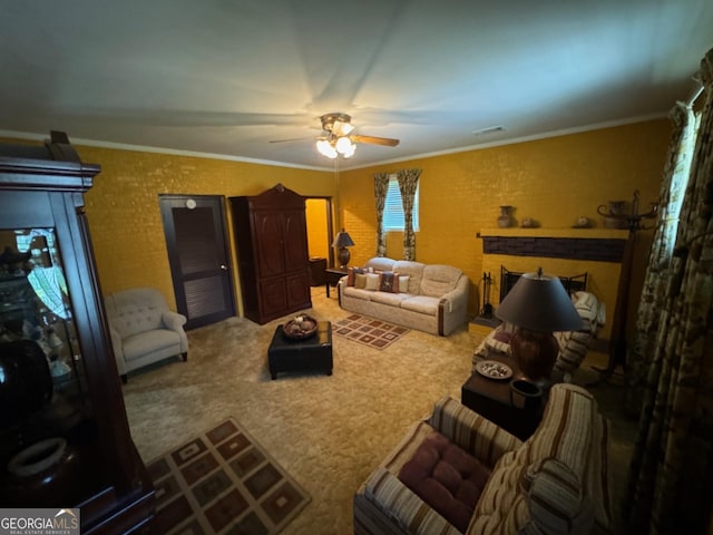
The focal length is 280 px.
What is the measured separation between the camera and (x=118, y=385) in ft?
3.22

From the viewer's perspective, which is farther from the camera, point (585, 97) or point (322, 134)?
point (322, 134)

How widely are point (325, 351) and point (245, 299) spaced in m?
2.60

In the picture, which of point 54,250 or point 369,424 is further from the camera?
point 369,424

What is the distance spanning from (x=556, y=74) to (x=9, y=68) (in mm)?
3738

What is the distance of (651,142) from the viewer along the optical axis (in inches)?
128

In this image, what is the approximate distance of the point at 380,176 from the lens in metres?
5.74

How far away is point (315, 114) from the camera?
2.81m

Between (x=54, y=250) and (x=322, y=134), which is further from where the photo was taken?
(x=322, y=134)

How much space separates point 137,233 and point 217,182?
1409mm

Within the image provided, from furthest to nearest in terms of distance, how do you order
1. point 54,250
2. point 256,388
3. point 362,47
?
point 256,388 → point 362,47 → point 54,250

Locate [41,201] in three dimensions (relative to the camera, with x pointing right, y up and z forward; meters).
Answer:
(-0.89, 0.19, 0.80)

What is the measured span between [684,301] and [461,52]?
70.5 inches

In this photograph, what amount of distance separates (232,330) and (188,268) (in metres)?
1.24

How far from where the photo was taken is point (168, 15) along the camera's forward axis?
1.39m

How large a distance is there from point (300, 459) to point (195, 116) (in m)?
3.27

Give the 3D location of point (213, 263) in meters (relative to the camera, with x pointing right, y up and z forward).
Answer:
(-2.46, 0.07, 4.87)

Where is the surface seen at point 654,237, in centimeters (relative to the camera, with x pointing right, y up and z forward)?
(274, 27, 261)

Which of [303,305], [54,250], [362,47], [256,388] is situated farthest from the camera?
[303,305]

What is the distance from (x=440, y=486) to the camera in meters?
1.47

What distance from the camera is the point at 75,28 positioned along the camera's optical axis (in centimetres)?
146

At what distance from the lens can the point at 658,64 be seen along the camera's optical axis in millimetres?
2043

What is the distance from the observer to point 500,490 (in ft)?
3.85
